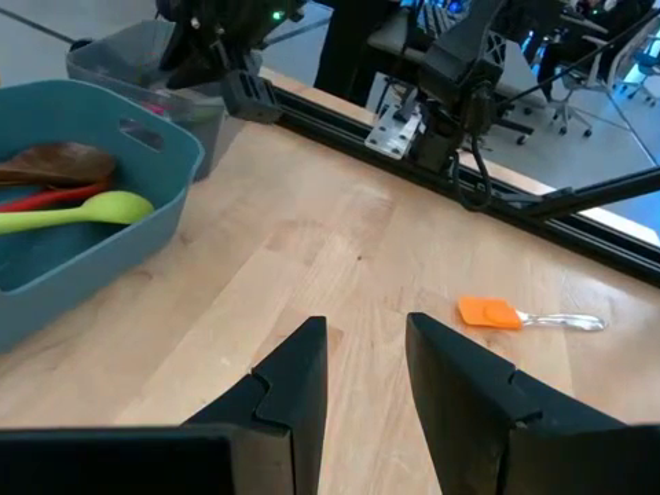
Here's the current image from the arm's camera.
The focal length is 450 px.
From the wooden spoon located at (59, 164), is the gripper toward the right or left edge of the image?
right
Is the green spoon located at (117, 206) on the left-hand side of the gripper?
yes
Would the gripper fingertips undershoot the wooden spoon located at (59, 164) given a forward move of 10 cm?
yes
